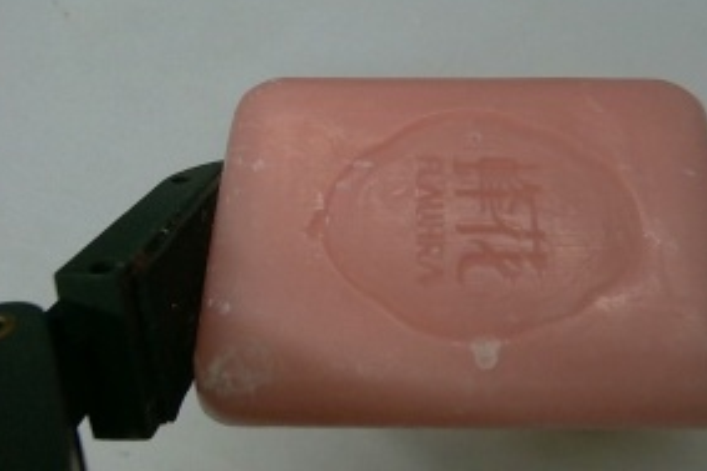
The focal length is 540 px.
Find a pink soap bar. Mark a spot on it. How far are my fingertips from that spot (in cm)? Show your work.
Where the fingertips would meet: at (454, 213), depth ≈ 11.2 cm
Pink soap bar: at (471, 247), depth ≈ 7.6 cm
Ahead = object depth − fingertip depth = 7.6 − 11.2 = -3.6 cm
Right of the fingertips ≈ -0.1 cm
Down from the fingertips ≈ 0.2 cm
Total distance = √(ahead² + right² + down²) = √((-3.6)² + (-0.1)² + 0.2²) = 3.6 cm
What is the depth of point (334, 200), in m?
0.079
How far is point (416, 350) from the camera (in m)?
0.071
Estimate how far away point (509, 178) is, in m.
0.080
